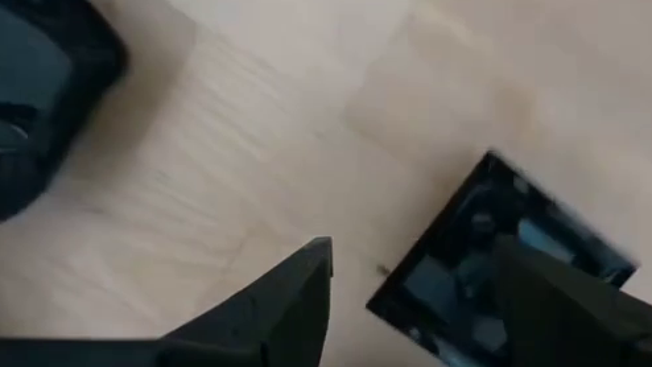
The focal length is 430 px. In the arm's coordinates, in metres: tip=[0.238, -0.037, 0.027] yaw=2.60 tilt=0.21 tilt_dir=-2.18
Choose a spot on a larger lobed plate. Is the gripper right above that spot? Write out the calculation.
Larger lobed plate: at (9, 85)
Spot straight below the gripper: (396, 216)
Gap right in the image ≈ -0.101 m
Gap up in the image ≈ 0.042 m
Image right, in the arm's axes = (cos(yaw), sin(yaw)) = (cos(2.60), sin(2.60)) = (-0.857, 0.516)
Image up, in the arm's axes = (-sin(yaw), cos(yaw)) = (-0.516, -0.857)
Move = gap right × image right + gap up × image up = -0.101 × (-0.857, 0.516) + 0.042 × (-0.516, -0.857) = (0.065, -0.088) m
New position = tip + move = (0.238, -0.037) + (0.065, -0.088) = (0.303, -0.125) m
Distance to move = √(0.065² + (-0.088)²) = 0.109 m
Lined up (within 0.02 m)? 0.109 ≥ 0.02, so no
